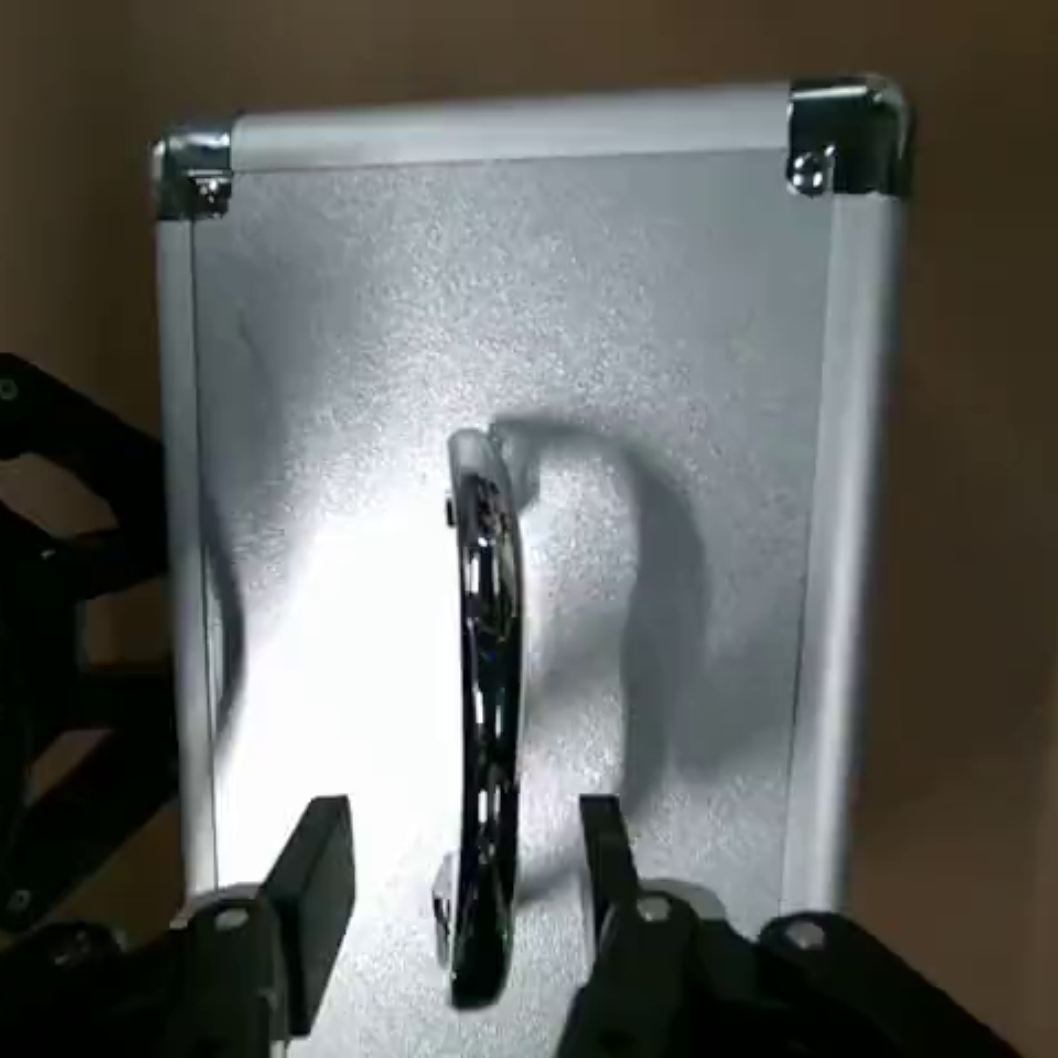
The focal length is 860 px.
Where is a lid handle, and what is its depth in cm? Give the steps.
Location: (481, 596)
Endpoints: (471, 1008), (490, 436)
Span in the image = √((490 − 471)² + (1008 − 436)²) = 572 px
True span ≈ 10.2 cm
Depth = focal length × true span / span in the image = 860 × 10.2 / 572 = 15.3 cm
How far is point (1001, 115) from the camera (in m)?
0.279
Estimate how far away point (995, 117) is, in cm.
27.9
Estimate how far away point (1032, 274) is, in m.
0.283
